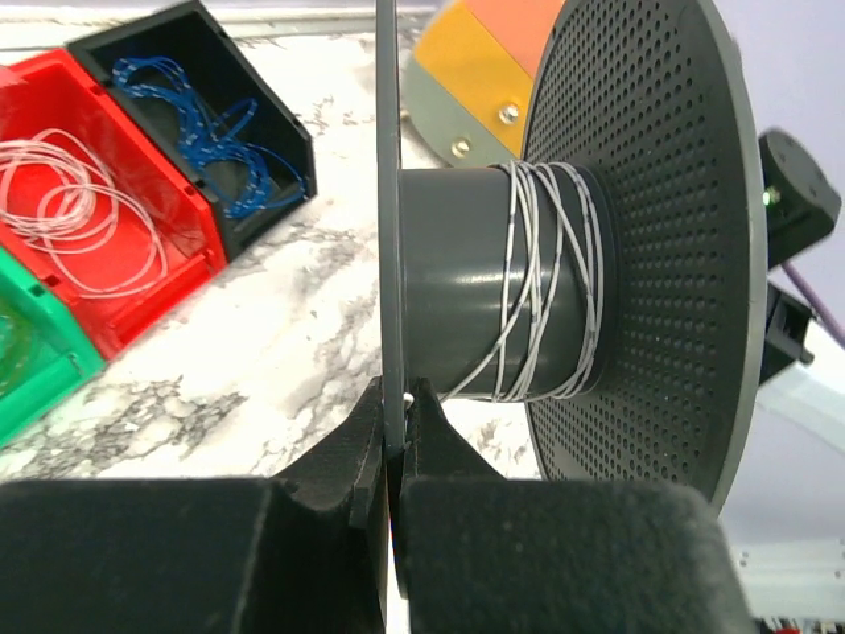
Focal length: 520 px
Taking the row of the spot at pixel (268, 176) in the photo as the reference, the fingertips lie below it.
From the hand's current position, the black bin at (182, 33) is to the left.
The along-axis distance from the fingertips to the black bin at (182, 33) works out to 37 cm.
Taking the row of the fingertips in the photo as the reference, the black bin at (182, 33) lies above it.
